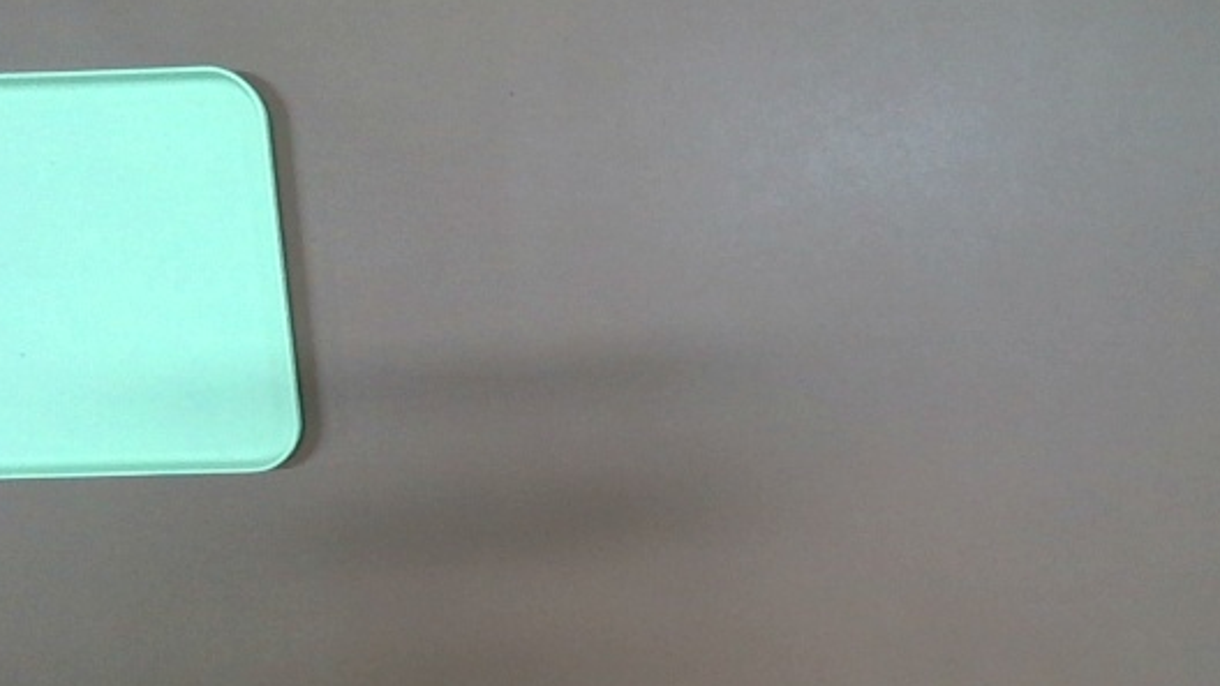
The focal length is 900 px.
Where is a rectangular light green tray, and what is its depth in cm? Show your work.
Position in the image: (125, 269)
Edge pixels: (121, 72), (132, 471)
Size in pixels = √((132 − 121)² + (471 − 72)²) = 399 px
Actual size ≈ 26.7 cm
Distance = focal length × actual size ÷ size in pixels = 900 × 26.7 ÷ 399 = 60.2 cm
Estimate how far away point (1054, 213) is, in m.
0.577
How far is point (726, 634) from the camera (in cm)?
63.6
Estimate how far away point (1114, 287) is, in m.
0.585
